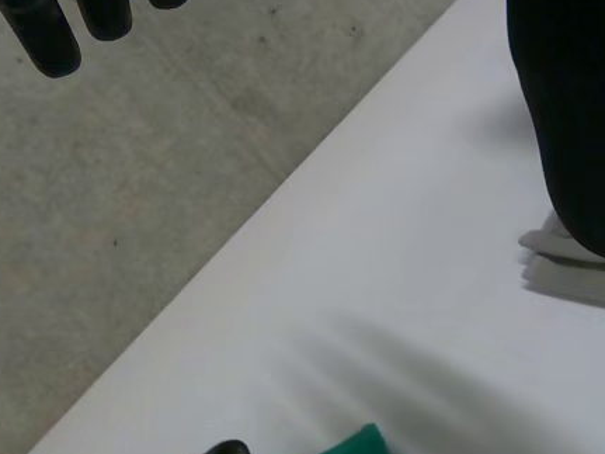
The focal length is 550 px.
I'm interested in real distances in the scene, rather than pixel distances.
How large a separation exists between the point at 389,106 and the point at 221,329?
331 mm

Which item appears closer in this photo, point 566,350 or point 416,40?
point 566,350

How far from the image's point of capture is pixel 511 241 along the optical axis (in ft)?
1.108

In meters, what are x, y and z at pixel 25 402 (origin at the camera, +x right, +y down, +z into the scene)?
(-0.319, 0.202, 0.626)

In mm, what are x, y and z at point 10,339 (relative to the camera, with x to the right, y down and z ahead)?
(-330, 127, 610)

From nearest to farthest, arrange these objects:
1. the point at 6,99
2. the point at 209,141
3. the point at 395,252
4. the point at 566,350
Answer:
the point at 566,350 < the point at 395,252 < the point at 6,99 < the point at 209,141

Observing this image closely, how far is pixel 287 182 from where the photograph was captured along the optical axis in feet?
2.347

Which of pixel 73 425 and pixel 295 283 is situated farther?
pixel 73 425

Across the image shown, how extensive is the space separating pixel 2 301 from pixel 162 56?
1.100 ft

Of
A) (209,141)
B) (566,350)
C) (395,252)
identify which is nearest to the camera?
(566,350)

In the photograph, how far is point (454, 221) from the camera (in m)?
0.393

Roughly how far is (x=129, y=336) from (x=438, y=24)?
59.0 centimetres

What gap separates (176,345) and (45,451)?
197mm

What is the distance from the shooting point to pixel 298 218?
59.4 centimetres

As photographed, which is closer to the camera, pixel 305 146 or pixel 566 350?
pixel 566 350

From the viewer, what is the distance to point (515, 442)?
248 millimetres

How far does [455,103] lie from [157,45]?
1.149ft

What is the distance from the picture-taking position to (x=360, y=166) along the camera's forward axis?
0.581m

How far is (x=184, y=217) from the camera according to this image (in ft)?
2.223

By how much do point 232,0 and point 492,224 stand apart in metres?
0.465

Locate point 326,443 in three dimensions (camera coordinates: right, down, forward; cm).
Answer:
(1.3, 12.3, 32.0)

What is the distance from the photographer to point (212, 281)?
63.0 centimetres

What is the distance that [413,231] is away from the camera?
1.375ft
